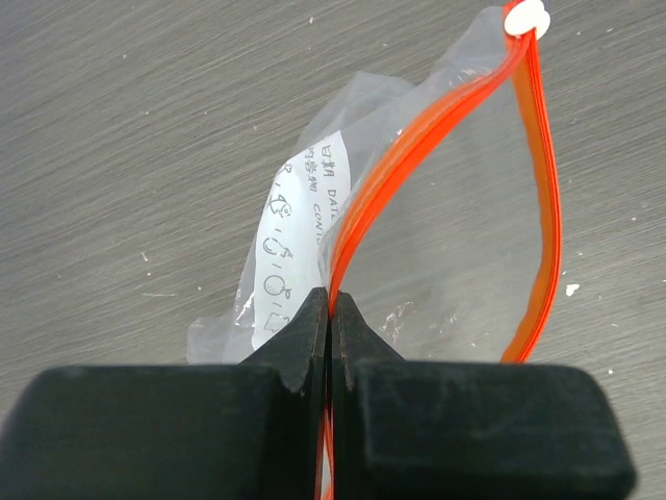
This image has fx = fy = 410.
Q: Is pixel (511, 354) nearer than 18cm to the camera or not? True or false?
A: false
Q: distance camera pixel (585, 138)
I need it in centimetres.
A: 31.0cm
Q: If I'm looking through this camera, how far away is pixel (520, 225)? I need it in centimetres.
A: 31.4cm
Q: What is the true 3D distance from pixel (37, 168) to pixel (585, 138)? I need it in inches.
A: 20.5in
